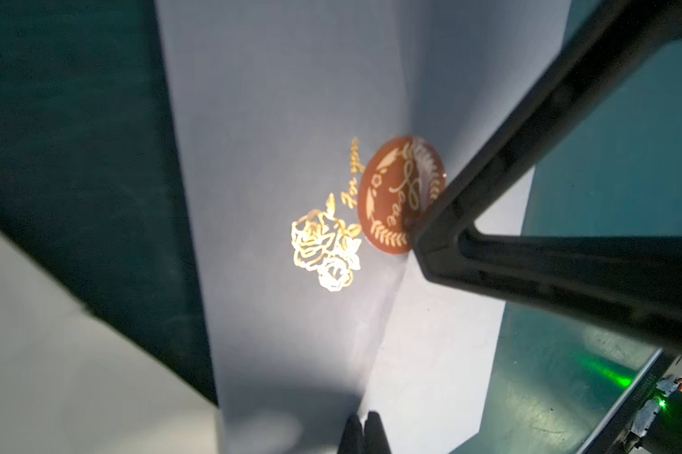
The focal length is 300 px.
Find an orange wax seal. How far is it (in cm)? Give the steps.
Pixel: (403, 182)
Edges: (369, 242), (425, 140)
Apparent size = √((425 - 369)² + (242 - 140)²) = 116 px
Actual size ≈ 3.0 cm
Depth = focal length · actual size / apparent size = 300 · 3.0 / 116 = 7.8 cm
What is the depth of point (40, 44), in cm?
4.3
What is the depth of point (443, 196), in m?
0.07
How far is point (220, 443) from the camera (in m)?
0.08
